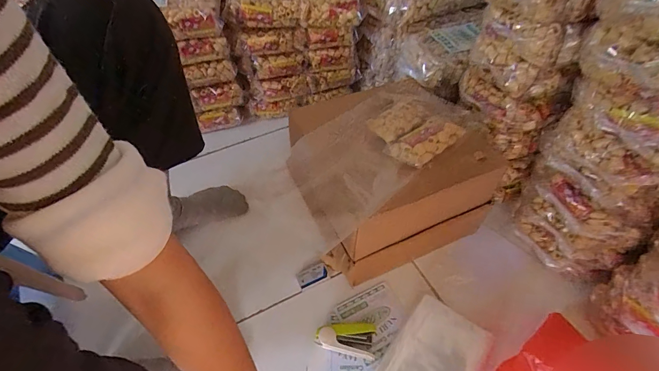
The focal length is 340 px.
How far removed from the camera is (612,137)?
400 millimetres

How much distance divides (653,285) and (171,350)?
0.546 m

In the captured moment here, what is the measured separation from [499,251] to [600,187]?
200 mm

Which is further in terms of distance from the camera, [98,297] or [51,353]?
[98,297]

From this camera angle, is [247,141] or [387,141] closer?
[387,141]

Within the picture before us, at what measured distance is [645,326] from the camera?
429 mm

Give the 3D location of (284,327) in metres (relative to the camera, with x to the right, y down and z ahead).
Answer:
(-0.071, 0.225, 0.534)

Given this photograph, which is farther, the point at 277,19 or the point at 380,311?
the point at 277,19

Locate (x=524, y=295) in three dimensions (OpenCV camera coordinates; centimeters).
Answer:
(31.2, 17.6, 53.7)

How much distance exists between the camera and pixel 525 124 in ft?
1.709

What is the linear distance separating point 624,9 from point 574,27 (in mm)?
96

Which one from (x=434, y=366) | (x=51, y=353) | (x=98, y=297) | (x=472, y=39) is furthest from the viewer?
(x=472, y=39)

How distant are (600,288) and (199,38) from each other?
82.0cm

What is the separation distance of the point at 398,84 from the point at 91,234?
1.756 feet

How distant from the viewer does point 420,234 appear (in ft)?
1.698

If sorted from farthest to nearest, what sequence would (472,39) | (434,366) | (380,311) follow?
(472,39) → (380,311) → (434,366)

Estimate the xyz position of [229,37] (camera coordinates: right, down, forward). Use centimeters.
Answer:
(-20.7, -30.6, 69.6)

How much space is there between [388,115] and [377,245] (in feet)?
0.648

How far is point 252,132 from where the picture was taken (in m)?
0.835

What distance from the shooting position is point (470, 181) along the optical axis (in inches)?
18.53

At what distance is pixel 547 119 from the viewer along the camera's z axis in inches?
19.98

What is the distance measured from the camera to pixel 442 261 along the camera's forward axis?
59.4 cm

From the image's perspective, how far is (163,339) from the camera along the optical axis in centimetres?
26.9
